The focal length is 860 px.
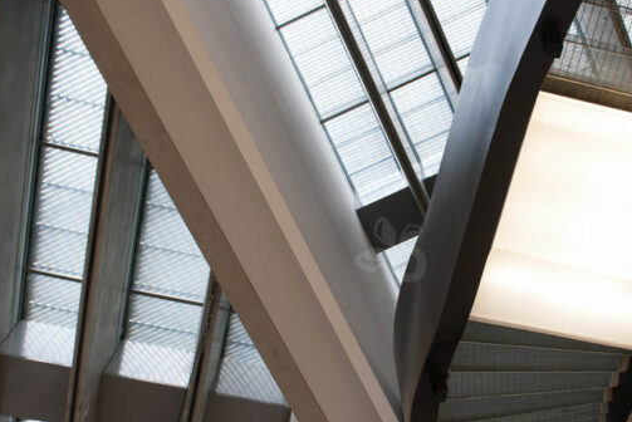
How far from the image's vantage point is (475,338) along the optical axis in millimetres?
4729

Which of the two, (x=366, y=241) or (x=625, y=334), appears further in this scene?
(x=366, y=241)

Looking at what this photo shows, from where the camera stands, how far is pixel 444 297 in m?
4.00

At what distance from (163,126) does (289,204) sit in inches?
34.1

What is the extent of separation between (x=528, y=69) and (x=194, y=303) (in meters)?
6.20

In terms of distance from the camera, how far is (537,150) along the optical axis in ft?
12.3

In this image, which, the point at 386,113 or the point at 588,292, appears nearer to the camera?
the point at 588,292

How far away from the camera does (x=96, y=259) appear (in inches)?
277

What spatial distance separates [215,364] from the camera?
826 cm

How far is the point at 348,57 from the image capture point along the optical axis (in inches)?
292

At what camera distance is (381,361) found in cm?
635

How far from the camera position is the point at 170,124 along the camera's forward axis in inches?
187

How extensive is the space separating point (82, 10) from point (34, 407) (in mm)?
5112

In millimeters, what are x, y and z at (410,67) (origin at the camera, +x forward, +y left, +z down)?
(7442, -820, -1238)

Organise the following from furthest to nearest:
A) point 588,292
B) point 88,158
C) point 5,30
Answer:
1. point 88,158
2. point 5,30
3. point 588,292

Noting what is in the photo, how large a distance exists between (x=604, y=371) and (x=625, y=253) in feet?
4.33

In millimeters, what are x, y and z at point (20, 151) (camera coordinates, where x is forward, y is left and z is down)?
(7594, 2492, -499)

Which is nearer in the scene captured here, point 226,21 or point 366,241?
point 226,21

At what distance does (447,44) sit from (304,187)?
2.07m

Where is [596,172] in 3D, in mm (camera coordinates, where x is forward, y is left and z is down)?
(3791, -1262, -173)

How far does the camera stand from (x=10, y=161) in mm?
7573

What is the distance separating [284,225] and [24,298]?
486cm

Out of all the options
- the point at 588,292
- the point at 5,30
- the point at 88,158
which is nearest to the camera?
the point at 588,292
